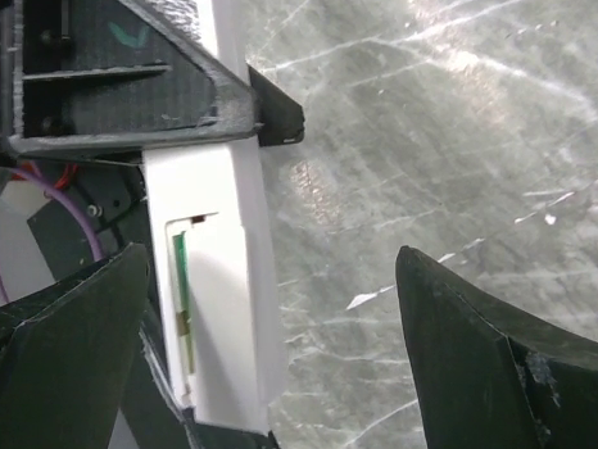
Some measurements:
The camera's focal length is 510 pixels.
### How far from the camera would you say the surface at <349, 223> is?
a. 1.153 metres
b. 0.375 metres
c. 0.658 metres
b. 0.375 metres

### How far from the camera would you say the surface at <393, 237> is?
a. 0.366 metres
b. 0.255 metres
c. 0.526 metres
a. 0.366 metres

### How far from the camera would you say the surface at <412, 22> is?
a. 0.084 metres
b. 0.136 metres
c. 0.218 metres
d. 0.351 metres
d. 0.351 metres

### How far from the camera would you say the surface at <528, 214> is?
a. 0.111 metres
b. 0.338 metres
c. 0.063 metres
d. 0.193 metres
b. 0.338 metres

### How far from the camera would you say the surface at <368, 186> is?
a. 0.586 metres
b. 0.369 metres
b. 0.369 metres

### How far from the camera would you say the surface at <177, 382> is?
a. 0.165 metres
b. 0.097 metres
a. 0.165 metres

